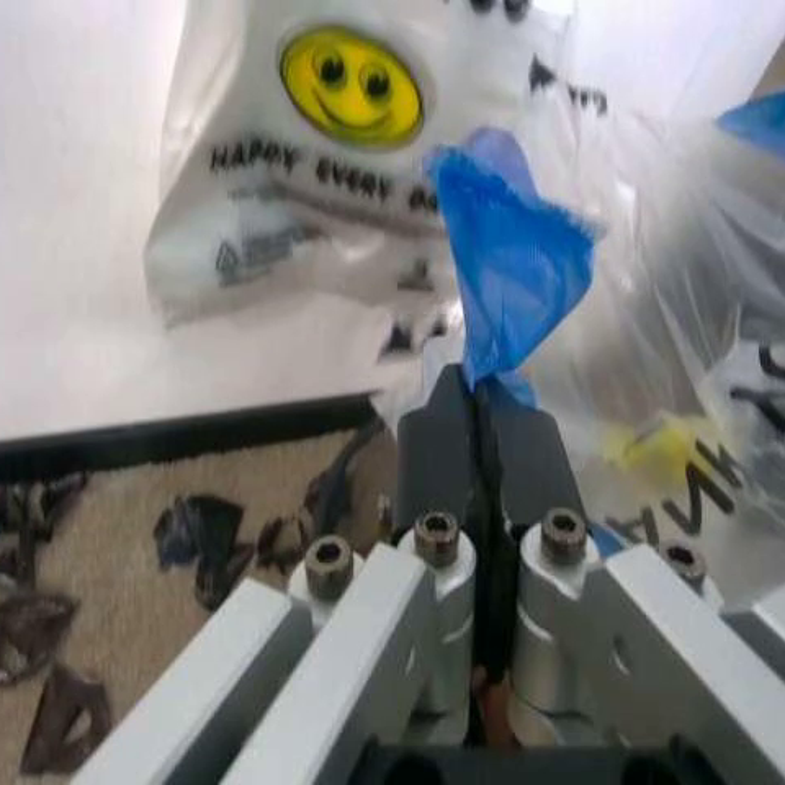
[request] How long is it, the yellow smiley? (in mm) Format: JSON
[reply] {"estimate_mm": 110}
